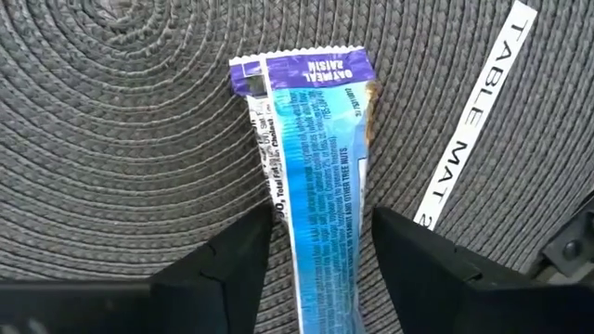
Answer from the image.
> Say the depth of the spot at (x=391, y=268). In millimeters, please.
Looks like 88mm.
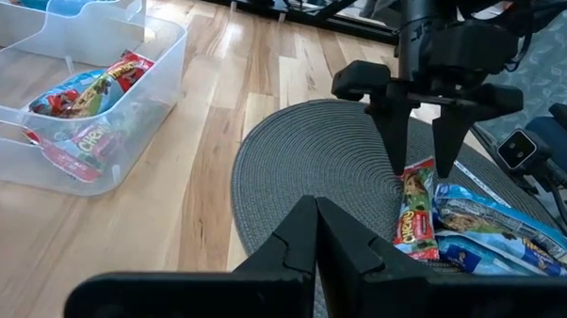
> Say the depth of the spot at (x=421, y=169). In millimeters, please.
Looks like 320mm.
